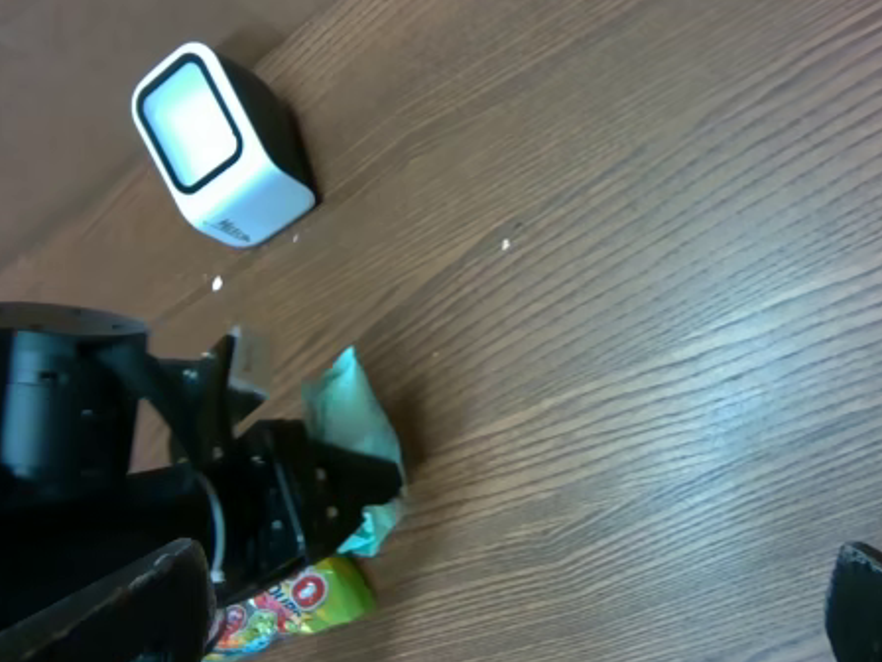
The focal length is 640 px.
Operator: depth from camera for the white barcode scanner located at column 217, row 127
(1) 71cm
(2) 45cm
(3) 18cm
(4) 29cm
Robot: (2) 45cm
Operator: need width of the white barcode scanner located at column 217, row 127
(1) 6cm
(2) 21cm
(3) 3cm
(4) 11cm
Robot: (4) 11cm
